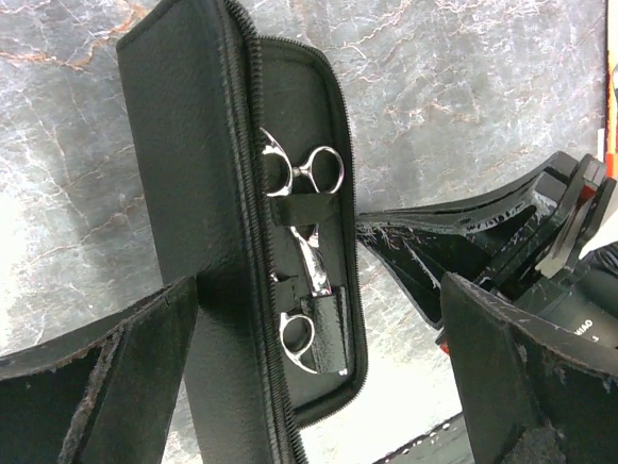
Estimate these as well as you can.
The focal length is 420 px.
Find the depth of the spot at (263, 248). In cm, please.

13.1 cm

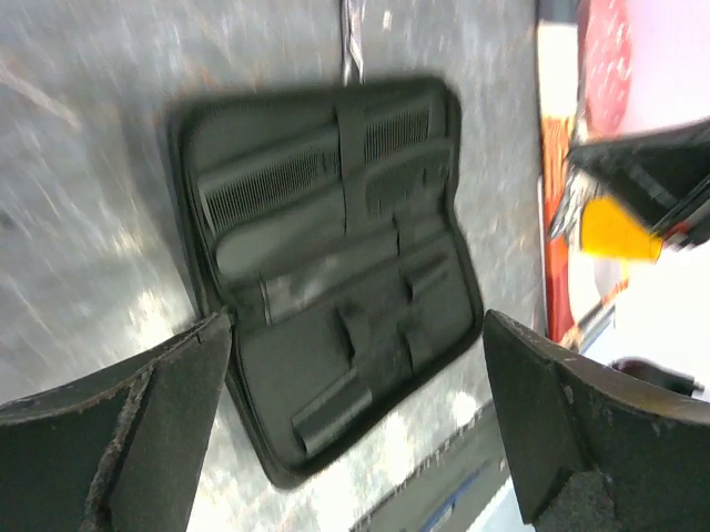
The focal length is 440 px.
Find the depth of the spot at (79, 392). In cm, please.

8.2 cm

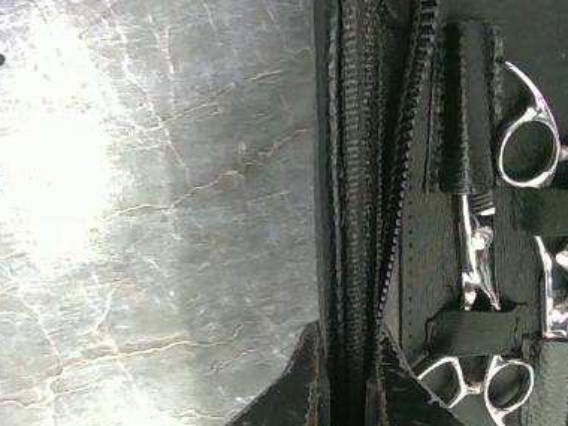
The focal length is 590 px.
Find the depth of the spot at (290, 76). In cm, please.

18.6 cm

